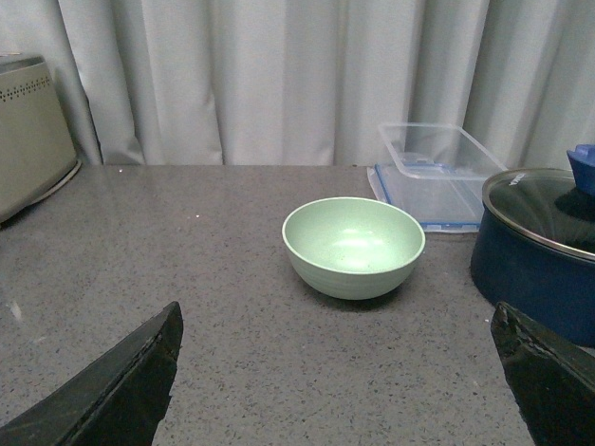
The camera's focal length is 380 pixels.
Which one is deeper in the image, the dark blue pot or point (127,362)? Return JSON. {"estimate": "dark blue pot"}
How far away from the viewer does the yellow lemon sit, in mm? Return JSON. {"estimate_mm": null}
